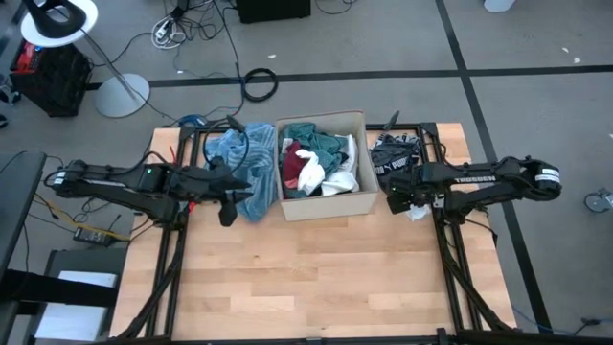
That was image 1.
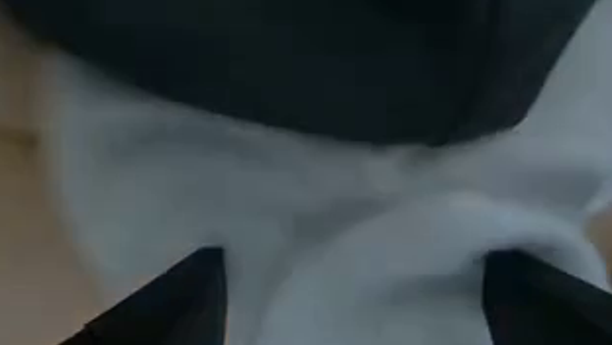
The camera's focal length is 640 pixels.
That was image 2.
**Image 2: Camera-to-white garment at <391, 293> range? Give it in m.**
0.115

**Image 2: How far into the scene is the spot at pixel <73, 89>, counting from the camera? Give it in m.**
0.106

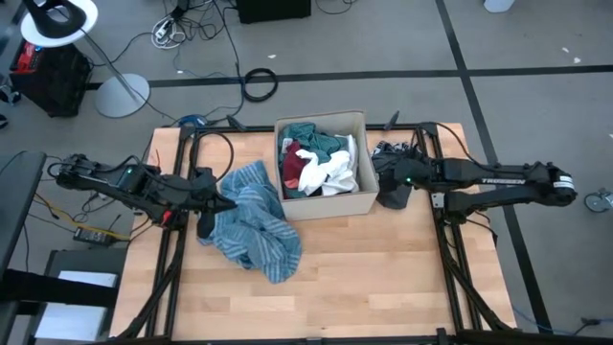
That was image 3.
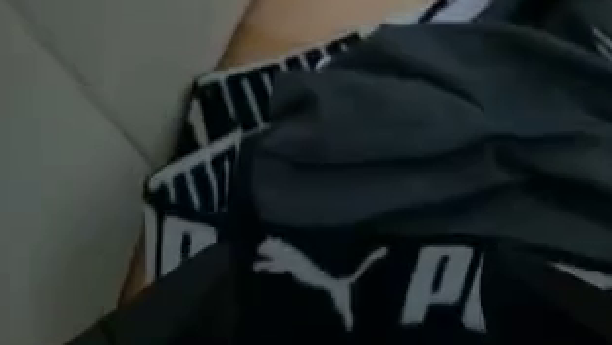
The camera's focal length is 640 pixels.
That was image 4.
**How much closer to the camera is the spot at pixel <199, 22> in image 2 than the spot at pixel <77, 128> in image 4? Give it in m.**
0.075

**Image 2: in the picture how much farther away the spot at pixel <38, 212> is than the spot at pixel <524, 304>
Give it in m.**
0.023

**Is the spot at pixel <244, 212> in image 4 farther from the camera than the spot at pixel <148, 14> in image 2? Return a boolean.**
True

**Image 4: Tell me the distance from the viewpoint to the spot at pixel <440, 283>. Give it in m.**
0.166

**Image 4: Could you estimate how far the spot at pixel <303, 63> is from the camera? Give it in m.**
0.254

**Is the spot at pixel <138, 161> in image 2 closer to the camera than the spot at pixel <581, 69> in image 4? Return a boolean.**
True

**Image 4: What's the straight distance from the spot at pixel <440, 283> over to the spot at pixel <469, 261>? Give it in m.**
0.009

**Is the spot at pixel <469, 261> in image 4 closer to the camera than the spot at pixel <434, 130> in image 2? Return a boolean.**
False

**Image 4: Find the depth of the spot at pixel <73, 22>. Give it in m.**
0.161

